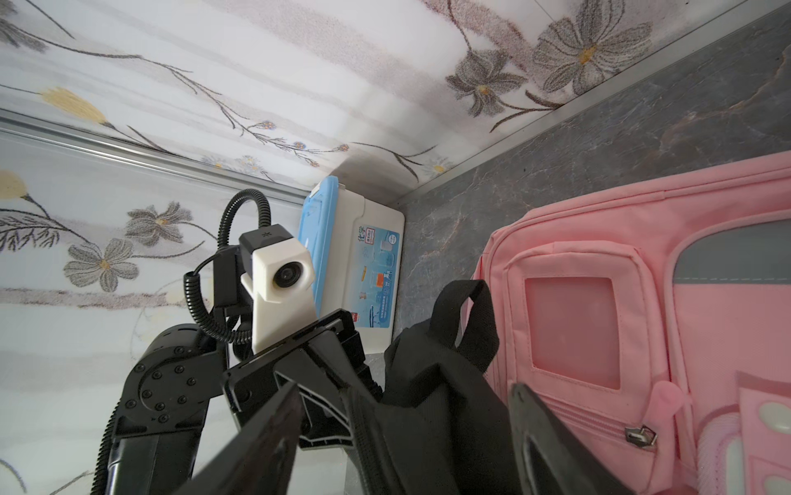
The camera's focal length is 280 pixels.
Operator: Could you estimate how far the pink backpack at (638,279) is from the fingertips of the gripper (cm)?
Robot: 18.7
